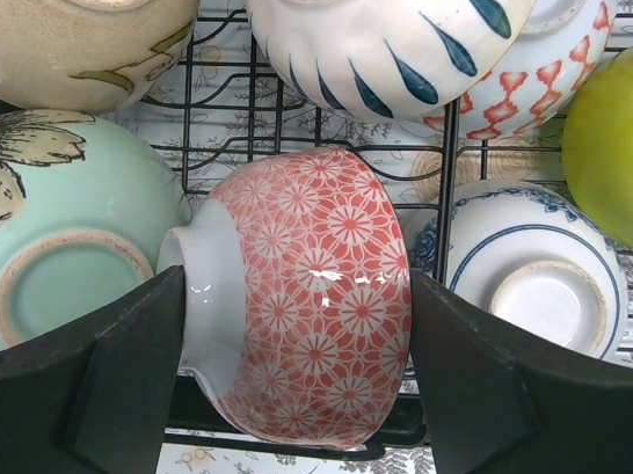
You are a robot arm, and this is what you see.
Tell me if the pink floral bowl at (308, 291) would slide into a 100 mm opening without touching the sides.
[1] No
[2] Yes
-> [2]
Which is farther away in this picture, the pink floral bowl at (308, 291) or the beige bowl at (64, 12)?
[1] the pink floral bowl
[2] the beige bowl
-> [2]
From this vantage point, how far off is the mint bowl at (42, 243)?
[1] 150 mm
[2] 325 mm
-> [1]
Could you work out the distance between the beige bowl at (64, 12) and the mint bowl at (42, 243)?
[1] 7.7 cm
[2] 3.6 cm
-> [1]
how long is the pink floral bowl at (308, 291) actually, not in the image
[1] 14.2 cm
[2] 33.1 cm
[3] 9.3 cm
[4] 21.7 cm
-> [3]
